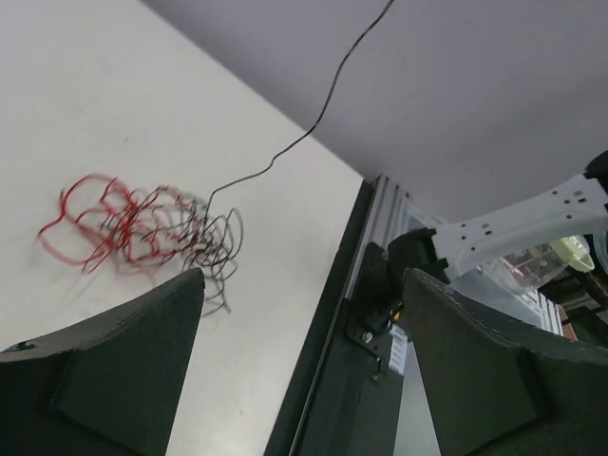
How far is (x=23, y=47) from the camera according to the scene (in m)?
0.481

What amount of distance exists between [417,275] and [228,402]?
0.336 metres

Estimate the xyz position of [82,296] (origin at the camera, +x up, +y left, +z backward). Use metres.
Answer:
(-0.063, 0.227, -0.373)

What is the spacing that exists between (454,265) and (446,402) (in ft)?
1.280

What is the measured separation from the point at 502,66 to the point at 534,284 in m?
0.494

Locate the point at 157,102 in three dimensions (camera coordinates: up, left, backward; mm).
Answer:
(199, 226, -560)

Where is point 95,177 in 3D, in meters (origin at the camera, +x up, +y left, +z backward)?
(0.068, 0.254, -0.445)

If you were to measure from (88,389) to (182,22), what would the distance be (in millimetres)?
802

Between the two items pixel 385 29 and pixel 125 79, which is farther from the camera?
pixel 385 29

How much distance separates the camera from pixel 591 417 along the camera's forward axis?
0.055 m

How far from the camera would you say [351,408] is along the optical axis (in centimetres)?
47.4

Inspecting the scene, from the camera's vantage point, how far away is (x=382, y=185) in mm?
788

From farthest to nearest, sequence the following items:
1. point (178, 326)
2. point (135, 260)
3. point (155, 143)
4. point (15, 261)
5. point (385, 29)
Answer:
point (385, 29) → point (155, 143) → point (135, 260) → point (15, 261) → point (178, 326)

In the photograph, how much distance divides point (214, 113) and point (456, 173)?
0.489 meters

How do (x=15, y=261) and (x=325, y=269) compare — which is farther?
(x=325, y=269)

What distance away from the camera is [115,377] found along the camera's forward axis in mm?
83

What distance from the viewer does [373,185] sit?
0.797 metres

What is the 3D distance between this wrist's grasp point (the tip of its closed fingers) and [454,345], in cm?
6.6

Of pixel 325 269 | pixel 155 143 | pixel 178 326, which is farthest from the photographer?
pixel 325 269

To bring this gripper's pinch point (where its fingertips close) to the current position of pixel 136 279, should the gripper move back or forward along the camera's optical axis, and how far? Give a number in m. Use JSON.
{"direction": "forward", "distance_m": 0.262}

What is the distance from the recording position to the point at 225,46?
722mm

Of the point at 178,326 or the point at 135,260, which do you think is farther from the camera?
the point at 135,260

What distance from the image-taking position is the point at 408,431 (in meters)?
0.505

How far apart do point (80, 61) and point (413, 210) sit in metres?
0.648

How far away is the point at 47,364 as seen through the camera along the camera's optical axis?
0.061m

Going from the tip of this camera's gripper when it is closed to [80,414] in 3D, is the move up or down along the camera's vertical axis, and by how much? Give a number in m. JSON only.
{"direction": "down", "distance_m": 0.017}

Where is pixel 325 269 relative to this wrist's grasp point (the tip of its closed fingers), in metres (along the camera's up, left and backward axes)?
(-0.037, -0.030, -0.427)
